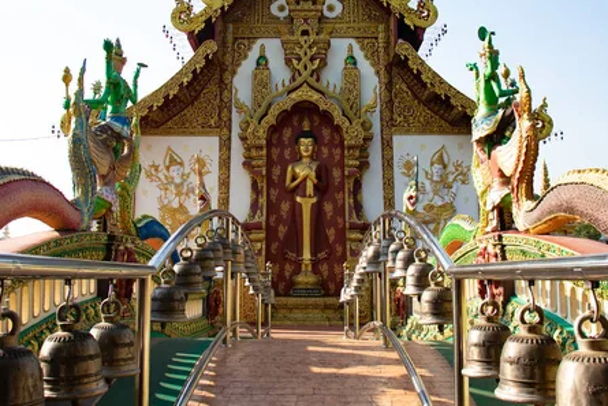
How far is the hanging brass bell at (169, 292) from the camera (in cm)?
379.9
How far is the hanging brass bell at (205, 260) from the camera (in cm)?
480.5
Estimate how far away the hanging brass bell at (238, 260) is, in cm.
612.5
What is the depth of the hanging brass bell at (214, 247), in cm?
504.7
